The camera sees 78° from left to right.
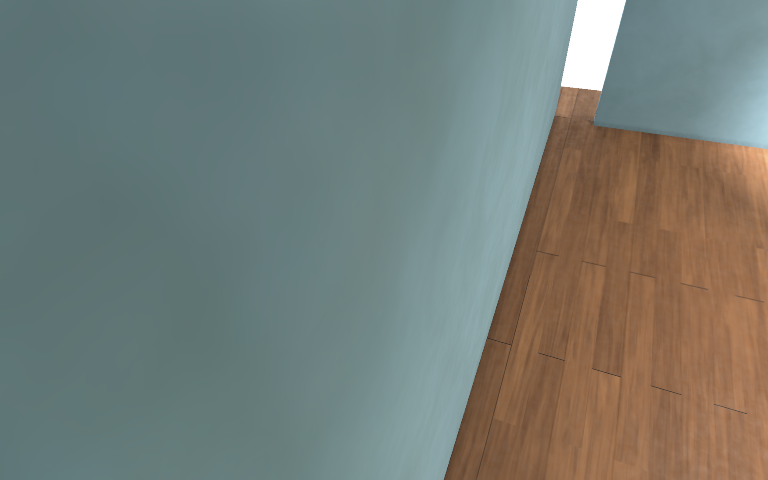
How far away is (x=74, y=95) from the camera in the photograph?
193mm

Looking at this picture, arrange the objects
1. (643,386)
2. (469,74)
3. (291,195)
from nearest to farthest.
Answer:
(291,195) → (469,74) → (643,386)

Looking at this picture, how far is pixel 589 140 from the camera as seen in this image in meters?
3.583

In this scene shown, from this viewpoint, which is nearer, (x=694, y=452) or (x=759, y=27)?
(x=694, y=452)

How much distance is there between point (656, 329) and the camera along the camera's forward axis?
8.003ft

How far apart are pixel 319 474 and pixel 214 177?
0.428 metres

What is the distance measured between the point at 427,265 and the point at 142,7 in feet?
2.224

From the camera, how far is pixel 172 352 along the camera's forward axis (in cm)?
28.1

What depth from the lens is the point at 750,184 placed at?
3111 mm

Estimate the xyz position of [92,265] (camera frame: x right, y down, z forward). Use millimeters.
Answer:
(-134, 12, 218)

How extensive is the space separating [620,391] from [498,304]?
71.5 cm

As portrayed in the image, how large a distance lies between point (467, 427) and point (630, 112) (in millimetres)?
2684

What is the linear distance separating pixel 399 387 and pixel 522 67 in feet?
3.415

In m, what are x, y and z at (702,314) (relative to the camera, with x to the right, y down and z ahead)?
(1.661, 0.389, 2.477)

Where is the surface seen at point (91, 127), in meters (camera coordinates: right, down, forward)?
(-0.125, -0.048, 0.203)

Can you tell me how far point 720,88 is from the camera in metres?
3.189

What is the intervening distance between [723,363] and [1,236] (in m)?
2.818

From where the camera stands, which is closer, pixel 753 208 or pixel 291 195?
pixel 291 195

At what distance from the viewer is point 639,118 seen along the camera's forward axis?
353.6 cm

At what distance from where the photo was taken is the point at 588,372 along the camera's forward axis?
7.579 feet

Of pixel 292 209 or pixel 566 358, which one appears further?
pixel 566 358

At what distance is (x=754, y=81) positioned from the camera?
3084 millimetres

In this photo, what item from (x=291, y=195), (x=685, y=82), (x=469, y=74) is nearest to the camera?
(x=291, y=195)
